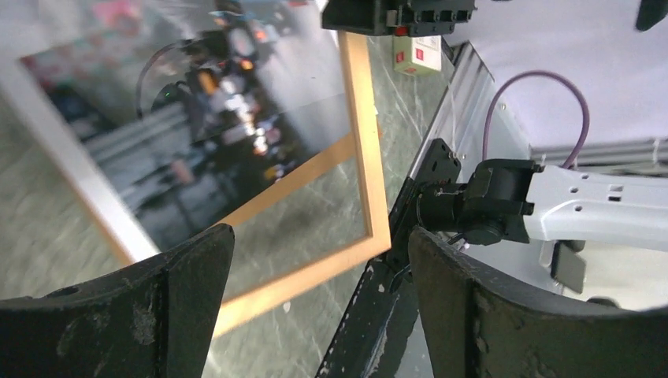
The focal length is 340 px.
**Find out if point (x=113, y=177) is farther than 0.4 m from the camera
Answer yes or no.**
No

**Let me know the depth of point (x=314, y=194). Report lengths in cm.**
Its depth is about 35.9 cm.

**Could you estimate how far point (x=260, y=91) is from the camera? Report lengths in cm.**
Maybe 32.3 cm.

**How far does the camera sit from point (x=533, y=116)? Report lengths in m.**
Roughly 0.618 m.

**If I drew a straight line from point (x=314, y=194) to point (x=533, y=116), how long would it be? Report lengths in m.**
Straight line: 0.486 m.

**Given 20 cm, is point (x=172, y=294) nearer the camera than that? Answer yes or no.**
Yes

